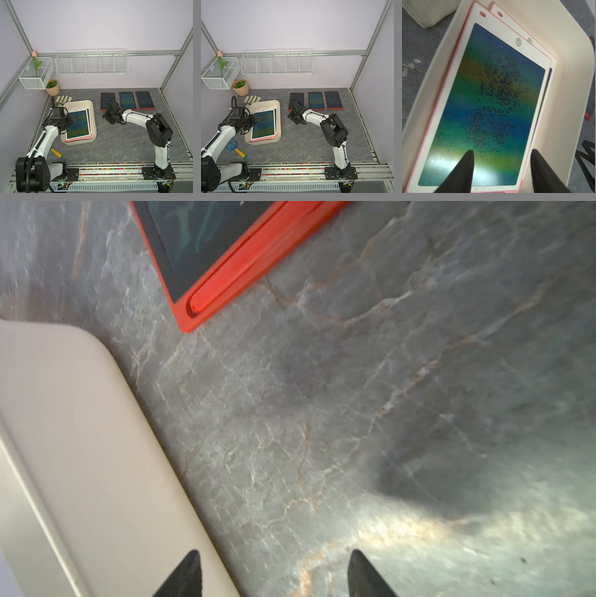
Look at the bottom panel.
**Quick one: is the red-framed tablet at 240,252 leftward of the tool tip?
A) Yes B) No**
A

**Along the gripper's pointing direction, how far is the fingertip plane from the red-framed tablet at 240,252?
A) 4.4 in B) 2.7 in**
B

